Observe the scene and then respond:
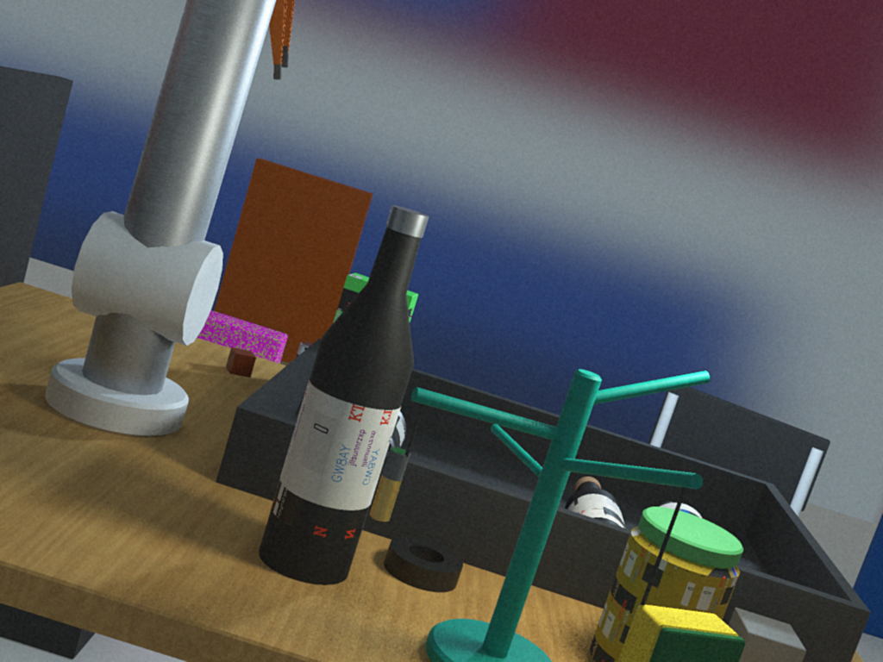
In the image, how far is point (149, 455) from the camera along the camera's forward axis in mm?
1033

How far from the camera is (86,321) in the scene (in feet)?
4.695

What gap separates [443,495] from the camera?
39.46 inches

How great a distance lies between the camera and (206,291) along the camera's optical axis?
1101 millimetres

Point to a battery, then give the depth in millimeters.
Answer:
(389, 484), 752 millimeters

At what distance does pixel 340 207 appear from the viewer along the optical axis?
4425 millimetres

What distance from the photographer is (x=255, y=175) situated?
442.2 centimetres

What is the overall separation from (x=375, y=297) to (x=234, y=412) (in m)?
0.451

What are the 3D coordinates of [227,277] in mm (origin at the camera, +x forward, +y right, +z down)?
(4494, -874, -220)

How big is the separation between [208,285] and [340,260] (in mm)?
3372

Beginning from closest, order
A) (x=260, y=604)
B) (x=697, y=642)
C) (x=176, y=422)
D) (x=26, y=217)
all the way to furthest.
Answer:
(x=697, y=642) < (x=260, y=604) < (x=176, y=422) < (x=26, y=217)

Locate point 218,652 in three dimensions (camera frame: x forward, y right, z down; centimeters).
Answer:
(75.5, -15.3, 22.1)

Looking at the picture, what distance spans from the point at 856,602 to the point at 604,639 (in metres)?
0.281

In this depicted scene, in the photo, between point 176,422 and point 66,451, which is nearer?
point 66,451

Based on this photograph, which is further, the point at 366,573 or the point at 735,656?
the point at 366,573

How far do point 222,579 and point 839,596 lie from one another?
22.79 inches

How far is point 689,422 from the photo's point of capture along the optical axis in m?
2.858

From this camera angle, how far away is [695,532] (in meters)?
0.861
